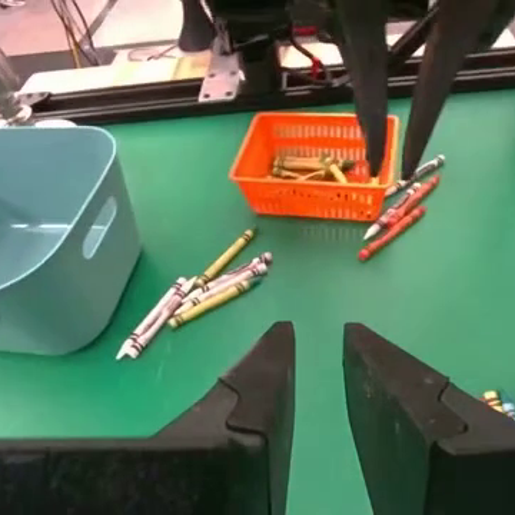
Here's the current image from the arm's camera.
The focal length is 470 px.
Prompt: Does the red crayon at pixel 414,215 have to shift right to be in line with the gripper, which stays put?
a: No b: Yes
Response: a

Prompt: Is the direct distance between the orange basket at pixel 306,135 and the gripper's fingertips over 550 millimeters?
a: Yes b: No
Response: b

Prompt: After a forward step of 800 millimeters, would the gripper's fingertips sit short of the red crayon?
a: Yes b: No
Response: b

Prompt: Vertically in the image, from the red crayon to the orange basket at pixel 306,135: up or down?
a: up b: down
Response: a

